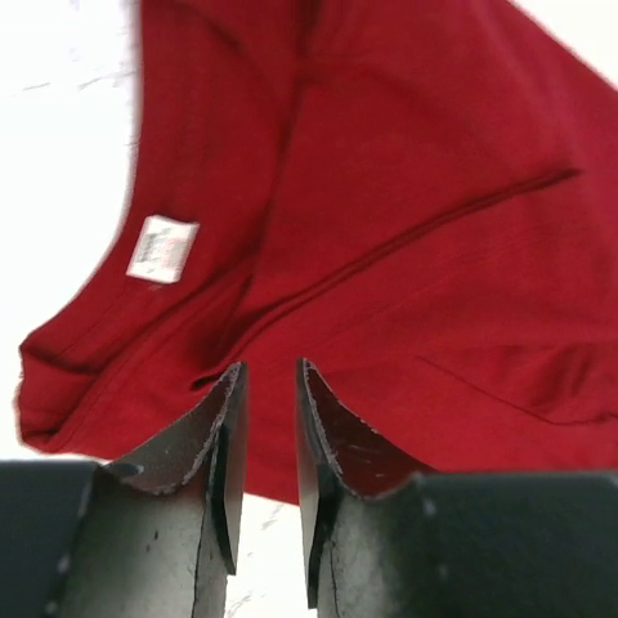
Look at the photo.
1. Give your best guess for how wide the white label near x=162, y=249 is. I need it in millimetres.
20mm.
2. What's the length of the vector from the white label near x=162, y=249 to the red cloth near x=410, y=193?
Options: 105mm | 59mm
105mm
